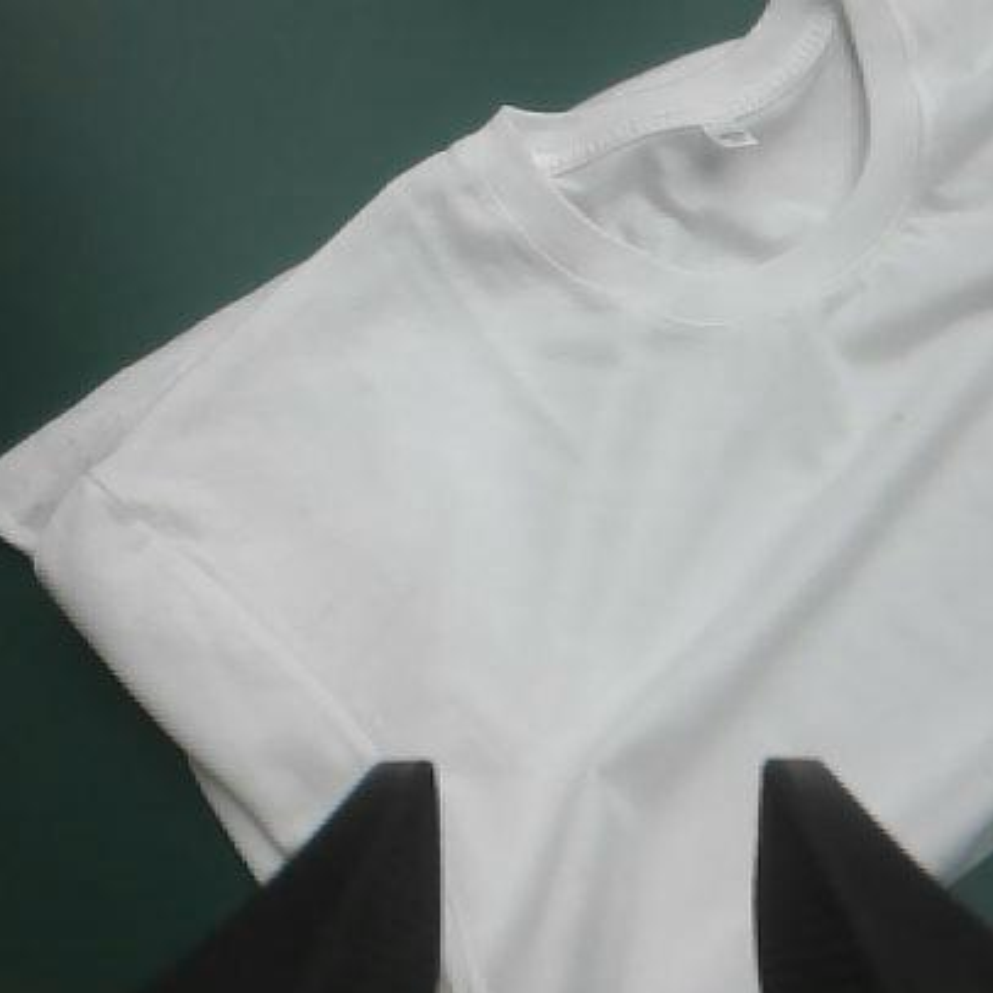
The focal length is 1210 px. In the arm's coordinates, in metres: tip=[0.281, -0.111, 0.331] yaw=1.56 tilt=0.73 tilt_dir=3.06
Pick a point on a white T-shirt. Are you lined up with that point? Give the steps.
White T-shirt: at (876, 392)
Going straight down, the gripper lands at: (562, 941)
Gap right in the picture ~ 0.115 m
Gap up in the picture ~ 0.182 m
Picture right, in the arm's axes = (cos(yaw), sin(yaw)) = (cos(1.56), sin(1.56)) = (0.011, 1.000)
Picture up, in the arm's axes = (-sin(yaw), cos(yaw)) = (-1.000, 0.011)
Move = gap right * picture right + gap up * picture up = 0.115 * (0.011, 1.000) + 0.182 * (-1.000, 0.011) = (-0.181, 0.117) m
Target = tip + move = (0.281, -0.111) + (-0.181, 0.117) = (0.100, 0.006) m
Distance to move = sqrt((-0.181)**2 + 0.117**2) = 0.216 m
Lined up (within 0.02 m)? 0.216 >= 0.02, so no
